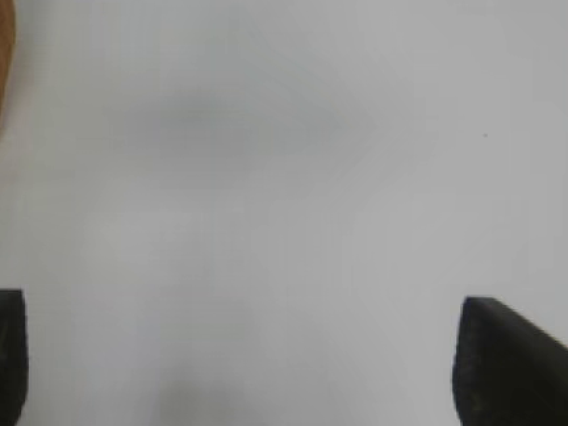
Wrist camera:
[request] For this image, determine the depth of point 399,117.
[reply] approximately 41.2 cm
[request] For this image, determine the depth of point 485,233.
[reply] approximately 37.6 cm
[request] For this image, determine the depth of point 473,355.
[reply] approximately 11.8 cm
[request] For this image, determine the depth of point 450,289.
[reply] approximately 36.1 cm
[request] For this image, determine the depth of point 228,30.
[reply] approximately 44.2 cm
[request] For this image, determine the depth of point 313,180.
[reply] approximately 39.0 cm
